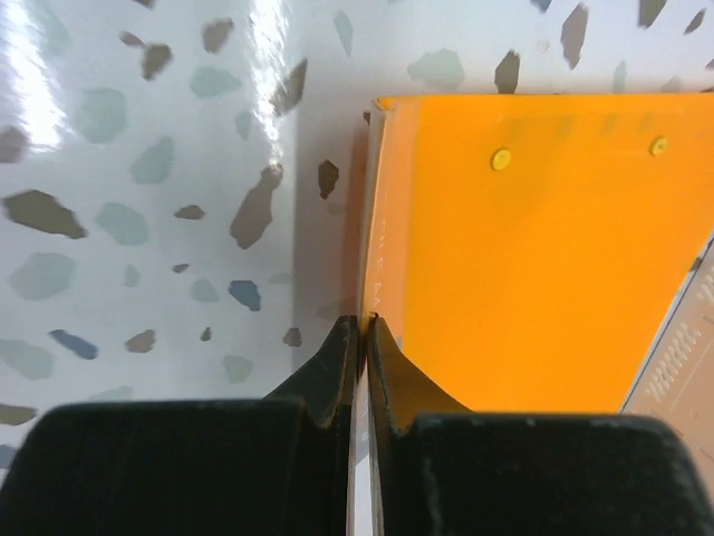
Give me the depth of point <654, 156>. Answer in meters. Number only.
0.202

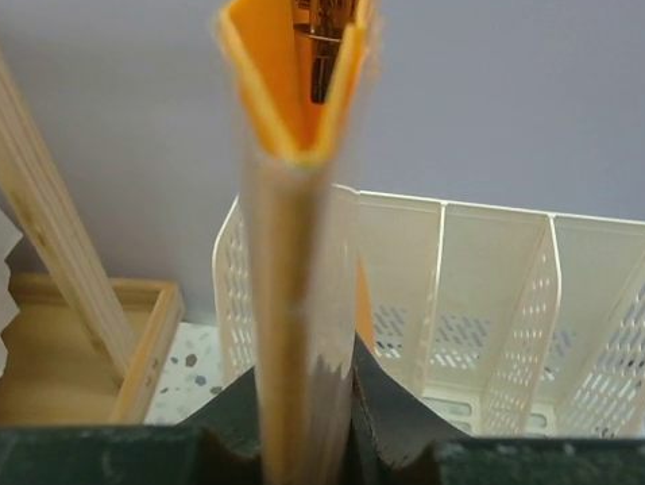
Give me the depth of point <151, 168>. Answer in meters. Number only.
0.545

